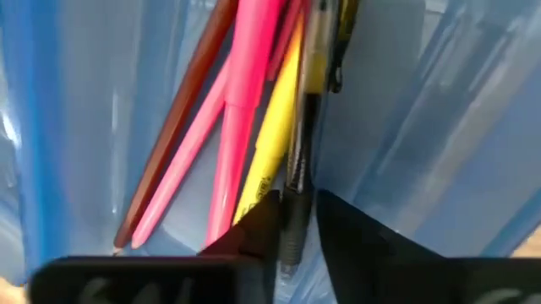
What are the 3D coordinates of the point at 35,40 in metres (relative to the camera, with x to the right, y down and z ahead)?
(-0.108, -0.052, 0.124)

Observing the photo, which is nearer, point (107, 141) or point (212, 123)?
point (212, 123)

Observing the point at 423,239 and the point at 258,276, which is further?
the point at 423,239

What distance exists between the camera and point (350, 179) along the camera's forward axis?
0.10 m

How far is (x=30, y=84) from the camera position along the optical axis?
0.430 feet

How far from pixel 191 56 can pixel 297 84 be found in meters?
0.05

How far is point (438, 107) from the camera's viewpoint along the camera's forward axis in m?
0.09

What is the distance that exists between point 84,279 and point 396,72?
9.1cm

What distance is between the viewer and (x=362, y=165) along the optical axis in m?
0.10

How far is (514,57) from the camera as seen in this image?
0.08m

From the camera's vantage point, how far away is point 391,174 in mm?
97

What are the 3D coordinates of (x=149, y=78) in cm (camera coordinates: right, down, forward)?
(-5.0, -3.0, 11.2)

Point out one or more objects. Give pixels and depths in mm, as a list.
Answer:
- black pen (297,181): 93 mm

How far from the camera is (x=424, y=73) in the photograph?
8.4 centimetres

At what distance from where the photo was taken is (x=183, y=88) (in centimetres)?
10.4

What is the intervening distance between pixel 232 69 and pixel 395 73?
51 millimetres

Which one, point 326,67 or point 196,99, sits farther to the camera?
point 196,99

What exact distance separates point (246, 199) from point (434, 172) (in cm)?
6.7
